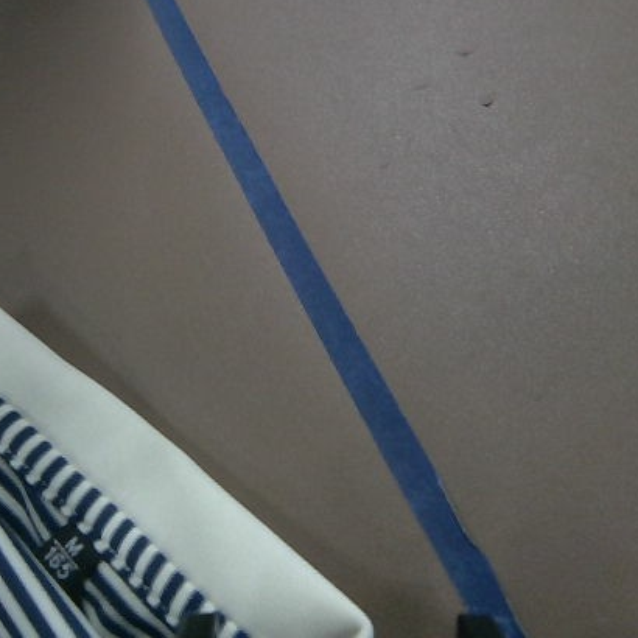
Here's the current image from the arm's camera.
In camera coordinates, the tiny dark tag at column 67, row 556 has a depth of 18 cm.
